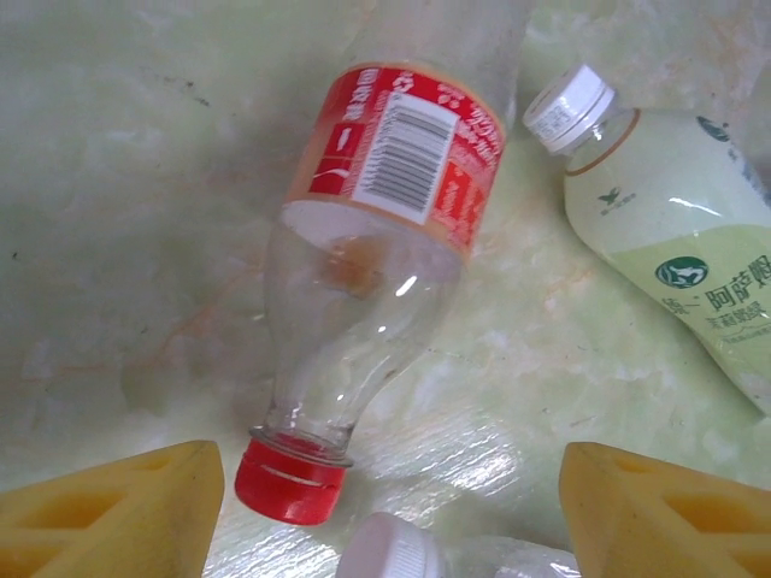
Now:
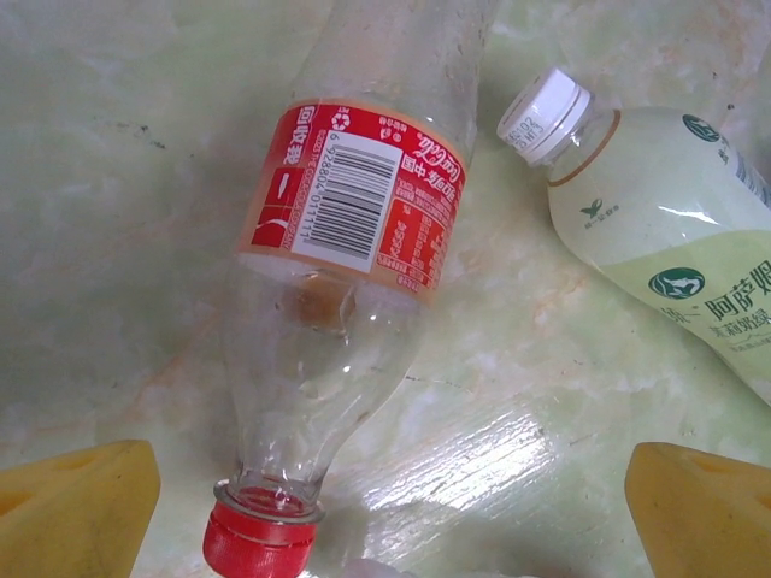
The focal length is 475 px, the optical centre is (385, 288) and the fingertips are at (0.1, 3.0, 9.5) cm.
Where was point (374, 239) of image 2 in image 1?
[429, 194]
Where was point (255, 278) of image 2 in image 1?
[309, 226]
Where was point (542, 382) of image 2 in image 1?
[548, 364]
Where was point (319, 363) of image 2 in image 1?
[360, 315]
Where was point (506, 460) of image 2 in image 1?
[511, 436]
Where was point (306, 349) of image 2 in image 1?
[350, 300]
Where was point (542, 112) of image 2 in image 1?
[570, 103]
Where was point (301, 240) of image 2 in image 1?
[361, 189]
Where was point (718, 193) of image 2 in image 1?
[725, 189]
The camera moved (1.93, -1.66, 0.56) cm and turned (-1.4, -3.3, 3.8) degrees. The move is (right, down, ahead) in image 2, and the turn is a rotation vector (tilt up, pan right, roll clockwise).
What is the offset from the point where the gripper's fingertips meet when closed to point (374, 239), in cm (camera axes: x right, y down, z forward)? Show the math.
Match in image 1: (429, 194)
Lens distortion: small
Corrected for the turn = (429, 194) rotated by (1.4, 3.3, -3.8) degrees = (450, 178)
Disparity in x = 450 - 374 = 76 px
Pixels from centre = 450 - 385 = 65 px
Depth = (focal length * move right - pixels from centre * move ahead) / disparity = (475 * 1.93 - 65 * 0.56) / 76 = (916.75 - 36.4) / 76 = 880.35 / 76 = 11.6 cm
Right of the camera = (x - centre x) * depth / focal length = (374 - 385) * 11.6 / 475 = -0.3 cm
Down from the camera = (y - centre y) * depth / focal length = (239 - 288) * 11.6 / 475 = -1.2 cm
Offset = (right, down, depth) - fingertips = (-0.3, -1.2, 11.6) - (0.1, 3.0, 9.5) = (-0.4, -4.2, 2.1) cm
Between the fingers? no
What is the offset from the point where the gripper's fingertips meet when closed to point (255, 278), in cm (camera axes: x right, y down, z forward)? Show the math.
Match in image 1: (309, 226)
Lens distortion: small
Corrected for the turn = (309, 226) rotated by (1.4, 3.3, -3.8) degrees = (332, 219)
Disparity in x = 332 - 255 = 77 px
Pixels from centre = 332 - 385 = -53 px
Depth = (focal length * move right - pixels from centre * move ahead) / disparity = (475 * 1.93 - (-53) * 0.56) / 77 = (916.75 - (-29.68)) / 77 = 946.43 / 77 = 12.3 cm
Right of the camera = (x - centre x) * depth / focal length = (255 - 385) * 12.3 / 475 = -3.4 cm
Down from the camera = (y - centre y) * depth / focal length = (278 - 288) * 12.3 / 475 = -0.3 cm
Offset = (right, down, depth) - fingertips = (-3.4, -0.3, 12.3) - (0.1, 3.0, 9.5) = (-3.5, -3.3, 2.8) cm
Between the fingers? no
